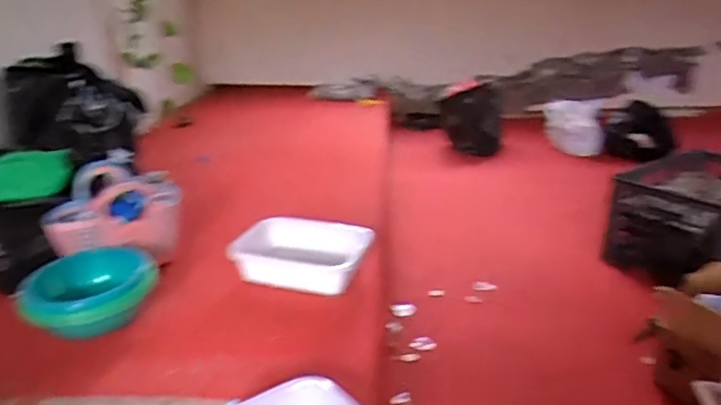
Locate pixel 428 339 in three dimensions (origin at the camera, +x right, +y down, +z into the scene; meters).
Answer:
(0.164, 0.333, 1.328)

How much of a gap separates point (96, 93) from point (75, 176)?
577 mm

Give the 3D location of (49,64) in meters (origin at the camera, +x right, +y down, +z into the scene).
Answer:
(-0.978, -0.433, 1.720)

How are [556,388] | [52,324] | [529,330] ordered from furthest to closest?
[529,330]
[556,388]
[52,324]

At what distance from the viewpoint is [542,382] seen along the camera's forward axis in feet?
4.431

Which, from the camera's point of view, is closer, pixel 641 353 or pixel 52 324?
pixel 52 324

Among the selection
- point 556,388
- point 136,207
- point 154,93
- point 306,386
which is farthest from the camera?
point 154,93

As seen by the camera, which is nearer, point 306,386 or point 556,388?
point 306,386

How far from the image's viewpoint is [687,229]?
4.870 feet

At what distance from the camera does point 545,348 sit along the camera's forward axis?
56.44 inches

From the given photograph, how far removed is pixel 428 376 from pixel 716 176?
1.222m

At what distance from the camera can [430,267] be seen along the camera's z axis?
2.007m

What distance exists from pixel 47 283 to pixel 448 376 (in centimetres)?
89.3

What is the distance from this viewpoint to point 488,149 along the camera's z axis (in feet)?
9.137

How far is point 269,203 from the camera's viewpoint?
214.8 centimetres

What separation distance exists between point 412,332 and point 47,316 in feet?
2.614

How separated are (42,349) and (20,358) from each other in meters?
0.043

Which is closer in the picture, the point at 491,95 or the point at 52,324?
the point at 52,324

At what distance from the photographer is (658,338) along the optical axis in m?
1.153

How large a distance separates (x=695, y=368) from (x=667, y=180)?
91.1cm

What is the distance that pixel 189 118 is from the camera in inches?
106.25

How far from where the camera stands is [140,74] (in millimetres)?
2612

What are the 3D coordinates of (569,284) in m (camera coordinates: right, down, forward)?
(0.670, 0.261, 1.749)
